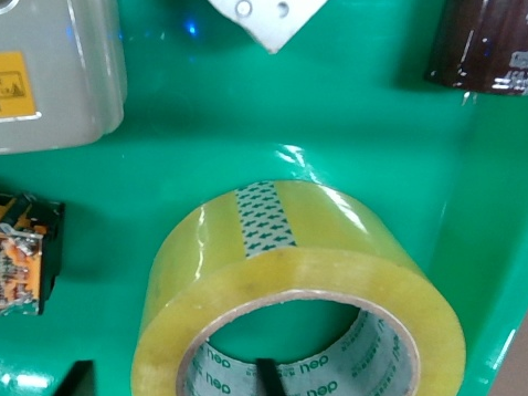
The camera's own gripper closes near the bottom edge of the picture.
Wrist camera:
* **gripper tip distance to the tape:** 7.4 cm.
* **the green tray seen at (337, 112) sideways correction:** Right by 5.7 cm.
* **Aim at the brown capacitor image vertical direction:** Up.
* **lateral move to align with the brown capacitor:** Right by 9.0 cm.
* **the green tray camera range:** 14.9 cm.
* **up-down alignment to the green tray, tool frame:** Up by 10.0 cm.
